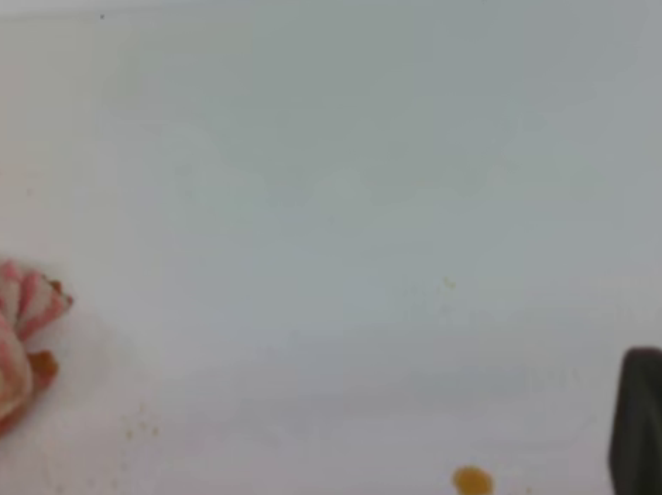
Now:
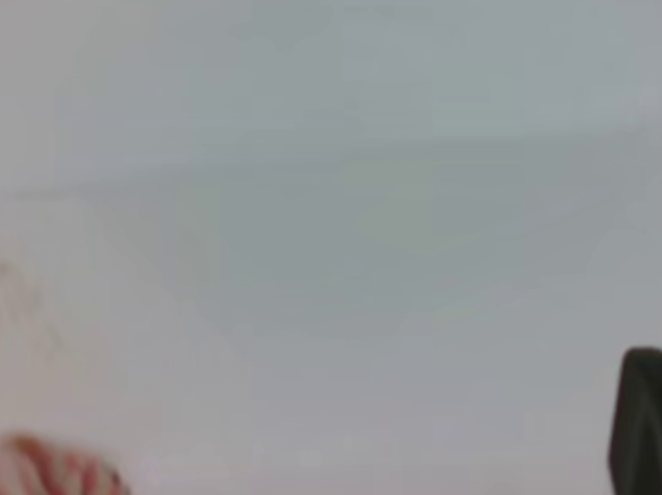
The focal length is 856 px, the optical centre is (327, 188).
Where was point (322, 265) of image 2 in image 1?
[278, 56]
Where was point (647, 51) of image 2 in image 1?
out of view
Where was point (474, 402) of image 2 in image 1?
[435, 190]
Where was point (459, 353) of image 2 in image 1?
[420, 143]
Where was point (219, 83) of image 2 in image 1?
out of view
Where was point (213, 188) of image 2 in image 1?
out of view
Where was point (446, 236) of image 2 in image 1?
[411, 26]
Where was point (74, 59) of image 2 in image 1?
out of view
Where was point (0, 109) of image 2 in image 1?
out of view
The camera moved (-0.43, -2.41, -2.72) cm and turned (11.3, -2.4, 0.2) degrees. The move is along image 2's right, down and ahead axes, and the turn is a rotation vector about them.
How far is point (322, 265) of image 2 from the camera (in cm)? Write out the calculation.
Match in image 1: (278, 56)
Lens distortion: small
With the camera's turn undone = (278, 56) rotated by (-11.3, 2.4, -0.2) degrees = (314, 226)
Disparity in y = 226 - 265 = -39 px
Pixels from centre = 226 - 188 = 38 px
Depth = (focal length * move down - pixels from centre * move ahead) / disparity = (856 * (-2.41) - 38 * (-2.72)) / (-39) = (-2062.96 - (-103.36)) / (-39) = -1959.6 / (-39) = 50.2 cm
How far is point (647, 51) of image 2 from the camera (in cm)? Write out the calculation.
Match in image 1: out of view, so can't triangulate
Depth by eye: about 61.2 cm
